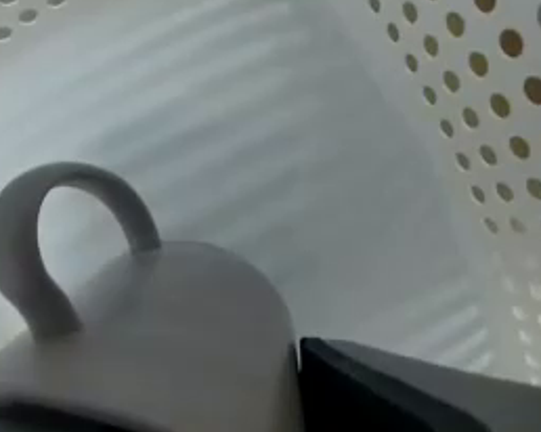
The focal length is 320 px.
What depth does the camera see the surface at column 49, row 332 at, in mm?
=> 73 millimetres
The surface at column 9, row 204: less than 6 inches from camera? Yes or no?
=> yes
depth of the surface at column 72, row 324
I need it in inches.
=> 3.0 inches
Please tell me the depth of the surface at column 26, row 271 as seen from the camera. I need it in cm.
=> 7.0 centimetres
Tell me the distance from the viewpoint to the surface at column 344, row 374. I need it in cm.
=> 7.7 centimetres
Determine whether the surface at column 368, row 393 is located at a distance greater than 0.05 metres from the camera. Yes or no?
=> yes
